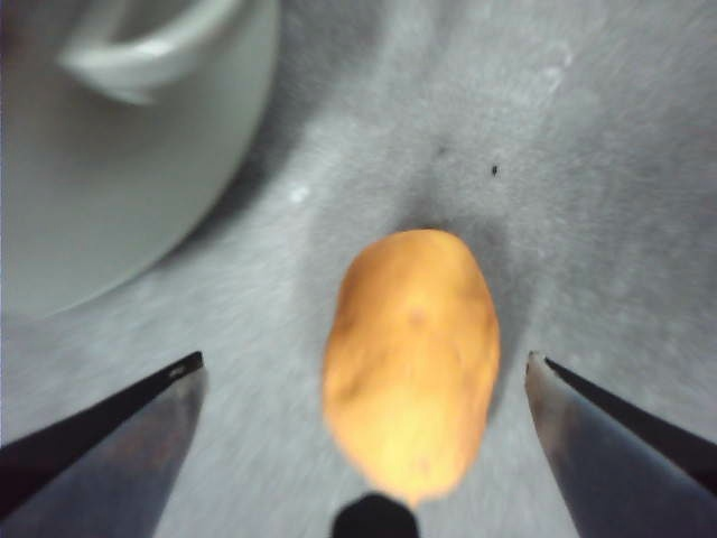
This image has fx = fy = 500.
Horizontally, the orange-brown potato near (415, 342) is offset from the gripper to the right.
In camera coordinates, the orange-brown potato near (415, 342) has a depth of 14.7 cm.
